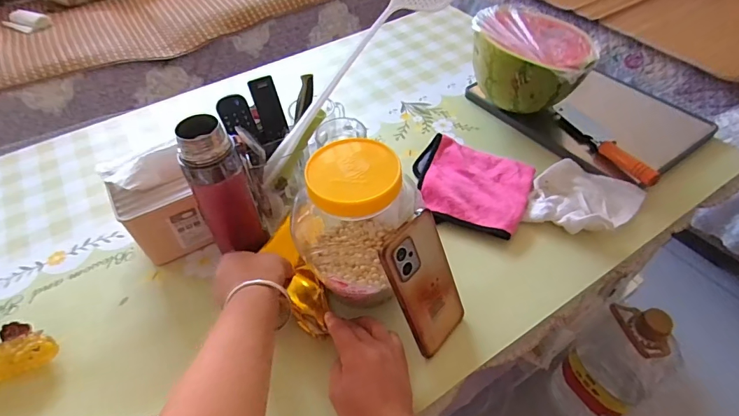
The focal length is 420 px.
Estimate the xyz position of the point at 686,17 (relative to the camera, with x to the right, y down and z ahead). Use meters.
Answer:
(0.770, -0.463, 1.028)

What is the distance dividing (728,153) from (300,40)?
1.196 m

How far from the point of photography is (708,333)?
39.99 inches

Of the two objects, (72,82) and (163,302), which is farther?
(72,82)

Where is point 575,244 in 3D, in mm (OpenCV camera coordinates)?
(276, 48, 567)

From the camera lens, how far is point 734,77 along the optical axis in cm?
91.8

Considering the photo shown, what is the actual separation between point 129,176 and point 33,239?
0.238 meters

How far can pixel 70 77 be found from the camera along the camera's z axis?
1130 mm

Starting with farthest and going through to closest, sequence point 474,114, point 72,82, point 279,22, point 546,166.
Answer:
1. point 279,22
2. point 72,82
3. point 474,114
4. point 546,166

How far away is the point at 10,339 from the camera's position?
0.493 meters

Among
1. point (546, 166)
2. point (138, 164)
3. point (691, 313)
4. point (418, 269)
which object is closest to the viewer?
point (418, 269)

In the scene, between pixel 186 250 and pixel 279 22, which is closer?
pixel 186 250

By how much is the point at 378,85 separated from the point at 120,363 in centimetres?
64.3

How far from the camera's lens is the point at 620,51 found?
3.535 ft

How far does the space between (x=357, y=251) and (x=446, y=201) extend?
16.6cm

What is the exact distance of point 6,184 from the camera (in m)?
0.723

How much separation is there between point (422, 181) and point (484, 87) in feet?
0.672

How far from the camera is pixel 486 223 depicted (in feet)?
1.928

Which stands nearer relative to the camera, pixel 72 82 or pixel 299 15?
pixel 72 82

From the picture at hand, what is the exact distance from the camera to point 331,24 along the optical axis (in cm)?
145.4

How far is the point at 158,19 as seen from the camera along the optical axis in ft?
4.300

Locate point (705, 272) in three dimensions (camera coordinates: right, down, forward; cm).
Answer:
(86.3, 16.6, 108.7)

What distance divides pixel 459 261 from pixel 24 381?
0.539 meters
